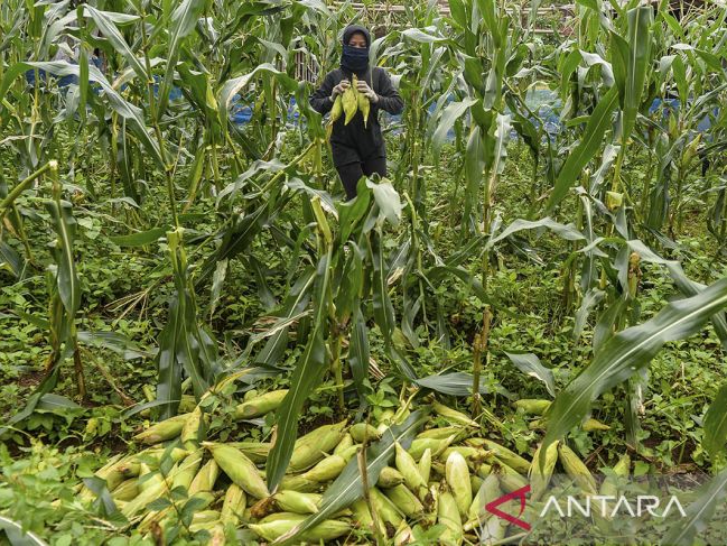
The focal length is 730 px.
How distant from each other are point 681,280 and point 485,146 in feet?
4.10

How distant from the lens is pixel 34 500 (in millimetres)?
2171

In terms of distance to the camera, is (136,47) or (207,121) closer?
(207,121)

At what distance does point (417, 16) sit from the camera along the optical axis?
6.88 metres

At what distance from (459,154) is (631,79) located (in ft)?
6.22

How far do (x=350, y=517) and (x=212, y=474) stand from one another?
1.72 feet

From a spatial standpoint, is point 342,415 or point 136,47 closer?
point 342,415

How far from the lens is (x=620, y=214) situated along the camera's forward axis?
10.0ft

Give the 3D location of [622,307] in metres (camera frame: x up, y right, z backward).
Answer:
(-0.13, 0.97, -2.74)

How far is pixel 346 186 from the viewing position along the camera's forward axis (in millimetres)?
5069

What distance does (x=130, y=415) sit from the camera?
304 centimetres

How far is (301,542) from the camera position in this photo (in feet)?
7.75

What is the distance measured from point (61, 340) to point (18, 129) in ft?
8.32

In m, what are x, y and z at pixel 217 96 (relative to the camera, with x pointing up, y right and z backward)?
(0.86, -0.71, -3.55)

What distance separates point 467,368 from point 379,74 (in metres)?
2.31

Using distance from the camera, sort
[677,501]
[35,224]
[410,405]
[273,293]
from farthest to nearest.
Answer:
[35,224]
[273,293]
[410,405]
[677,501]

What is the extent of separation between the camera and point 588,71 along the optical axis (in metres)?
4.01

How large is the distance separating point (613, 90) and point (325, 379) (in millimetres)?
1689

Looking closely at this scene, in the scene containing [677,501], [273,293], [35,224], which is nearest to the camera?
[677,501]

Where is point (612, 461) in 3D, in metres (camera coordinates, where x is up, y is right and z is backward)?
(-0.74, 0.98, -2.88)

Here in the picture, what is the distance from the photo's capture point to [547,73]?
188 inches

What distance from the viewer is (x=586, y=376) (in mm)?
2036

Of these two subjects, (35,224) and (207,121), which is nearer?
(207,121)
